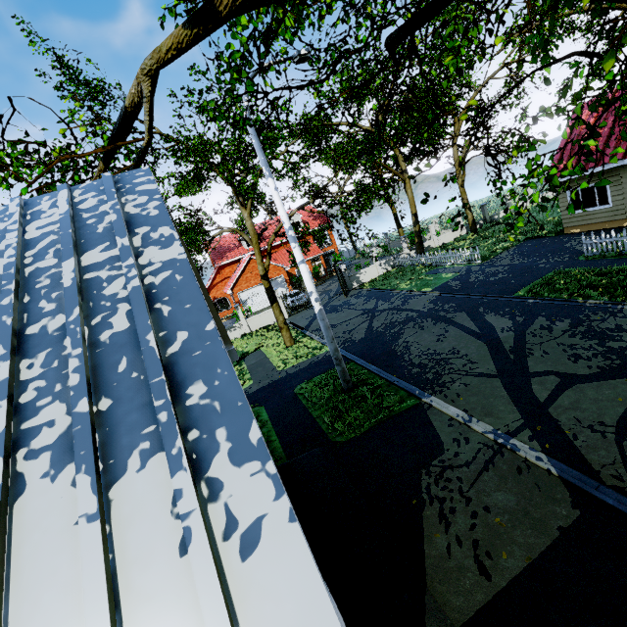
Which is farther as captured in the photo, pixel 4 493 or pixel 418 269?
pixel 418 269

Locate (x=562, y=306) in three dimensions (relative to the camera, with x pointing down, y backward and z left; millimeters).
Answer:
(-259, -11062, -8798)

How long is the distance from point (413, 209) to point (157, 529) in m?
29.3

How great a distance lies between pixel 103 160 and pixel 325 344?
1222 centimetres

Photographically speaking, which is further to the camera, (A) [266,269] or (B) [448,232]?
(B) [448,232]

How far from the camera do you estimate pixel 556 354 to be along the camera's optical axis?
8.59 meters

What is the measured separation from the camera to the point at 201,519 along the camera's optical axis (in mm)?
1602

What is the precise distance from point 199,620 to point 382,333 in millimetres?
13895

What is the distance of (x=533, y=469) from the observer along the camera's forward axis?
5.69 m

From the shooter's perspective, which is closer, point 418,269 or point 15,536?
point 15,536

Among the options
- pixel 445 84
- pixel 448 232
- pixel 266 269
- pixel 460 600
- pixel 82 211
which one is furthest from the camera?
pixel 448 232

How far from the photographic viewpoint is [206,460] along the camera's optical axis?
5.95 feet

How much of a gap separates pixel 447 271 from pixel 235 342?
51.0ft

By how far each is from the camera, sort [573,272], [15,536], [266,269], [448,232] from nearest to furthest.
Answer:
[15,536] → [573,272] → [266,269] → [448,232]

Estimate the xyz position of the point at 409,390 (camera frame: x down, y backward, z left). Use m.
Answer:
(2.32, -9.45, -2.91)

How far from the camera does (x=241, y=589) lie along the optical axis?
147 centimetres

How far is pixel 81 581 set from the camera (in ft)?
4.96

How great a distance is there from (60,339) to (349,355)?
39.8 ft

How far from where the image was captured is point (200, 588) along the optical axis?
4.74ft

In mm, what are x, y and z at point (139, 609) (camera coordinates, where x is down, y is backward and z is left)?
(1364, -1443, 801)

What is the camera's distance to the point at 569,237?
17641mm

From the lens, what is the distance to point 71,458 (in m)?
1.85

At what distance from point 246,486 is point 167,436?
56 centimetres
